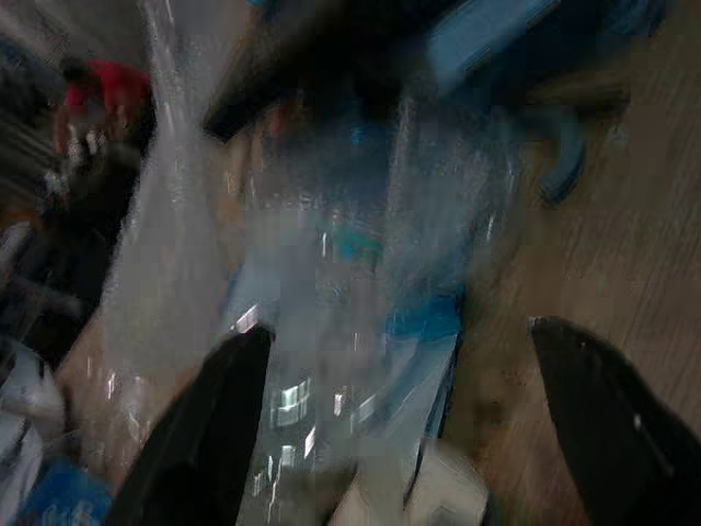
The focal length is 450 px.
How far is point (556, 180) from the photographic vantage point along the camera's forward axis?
24.0 cm

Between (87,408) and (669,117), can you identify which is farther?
(87,408)

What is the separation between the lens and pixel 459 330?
0.23m

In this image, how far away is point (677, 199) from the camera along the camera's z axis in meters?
0.21

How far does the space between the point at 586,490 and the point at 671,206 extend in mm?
177

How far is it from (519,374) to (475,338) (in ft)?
0.10

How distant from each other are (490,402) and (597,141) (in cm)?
15.9

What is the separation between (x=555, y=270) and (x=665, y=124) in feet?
0.32

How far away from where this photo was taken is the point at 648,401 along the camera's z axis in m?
0.07

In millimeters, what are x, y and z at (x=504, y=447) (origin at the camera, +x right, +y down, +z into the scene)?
(65, 81, 195)

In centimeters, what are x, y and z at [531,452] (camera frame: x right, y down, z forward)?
(7.4, 8.0, 18.7)

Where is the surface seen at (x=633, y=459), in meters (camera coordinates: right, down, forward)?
(0.044, 0.032, 0.071)

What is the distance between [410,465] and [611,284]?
12.5 cm

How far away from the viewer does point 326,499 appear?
0.21 m

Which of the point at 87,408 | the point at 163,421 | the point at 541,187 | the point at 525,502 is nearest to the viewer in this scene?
the point at 163,421

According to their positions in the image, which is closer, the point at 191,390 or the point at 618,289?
the point at 191,390

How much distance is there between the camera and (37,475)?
15.47 inches

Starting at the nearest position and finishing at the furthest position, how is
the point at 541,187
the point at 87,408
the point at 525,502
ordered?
the point at 525,502
the point at 541,187
the point at 87,408

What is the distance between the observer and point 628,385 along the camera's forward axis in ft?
0.25

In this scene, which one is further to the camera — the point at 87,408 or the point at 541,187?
the point at 87,408

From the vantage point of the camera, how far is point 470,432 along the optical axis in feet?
0.68

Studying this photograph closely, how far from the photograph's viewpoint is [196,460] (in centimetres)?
6.7

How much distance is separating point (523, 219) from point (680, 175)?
0.07 meters
